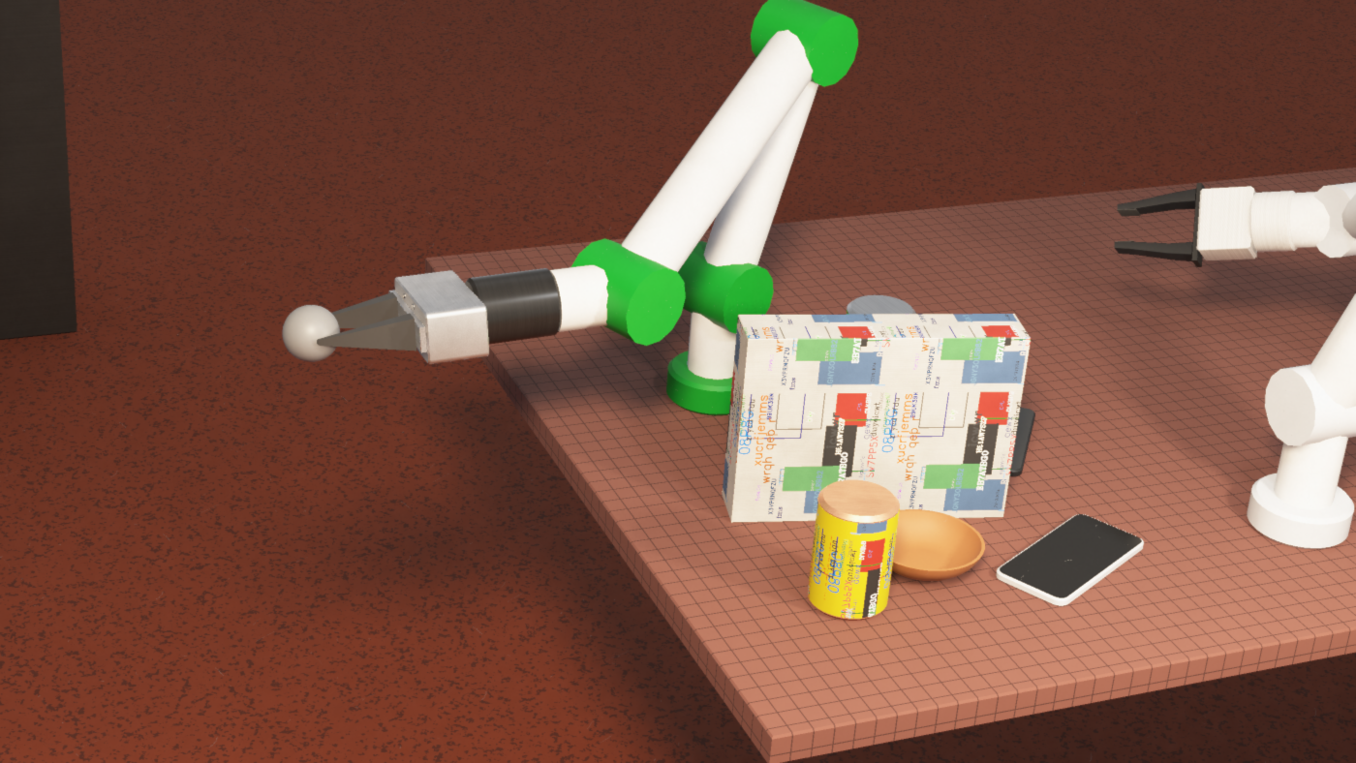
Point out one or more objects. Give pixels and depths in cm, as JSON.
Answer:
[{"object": "can", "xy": [852, 549], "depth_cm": 204.6}, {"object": "bowl", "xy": [935, 545], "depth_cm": 220.4}]

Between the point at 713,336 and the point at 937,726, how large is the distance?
576mm

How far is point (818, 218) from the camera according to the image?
4926mm

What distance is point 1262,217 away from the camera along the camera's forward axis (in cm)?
241.7

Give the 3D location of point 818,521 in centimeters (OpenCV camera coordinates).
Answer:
(12.7, 12.6, 206.3)

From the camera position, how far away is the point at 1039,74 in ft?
19.330

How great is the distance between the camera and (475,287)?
6.720ft

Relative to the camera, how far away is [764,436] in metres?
2.188

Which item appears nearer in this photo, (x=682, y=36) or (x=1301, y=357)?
(x=1301, y=357)

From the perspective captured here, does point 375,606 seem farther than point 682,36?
No

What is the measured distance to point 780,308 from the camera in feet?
8.786

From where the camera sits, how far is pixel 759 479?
2209mm

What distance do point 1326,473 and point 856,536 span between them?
518 mm

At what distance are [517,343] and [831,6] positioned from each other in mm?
3913

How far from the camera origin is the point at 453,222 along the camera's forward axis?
4771mm

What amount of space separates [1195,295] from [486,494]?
4.565ft

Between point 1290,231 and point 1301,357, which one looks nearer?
point 1290,231

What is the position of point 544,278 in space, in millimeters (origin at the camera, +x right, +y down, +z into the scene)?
(-120, -93, 2067)
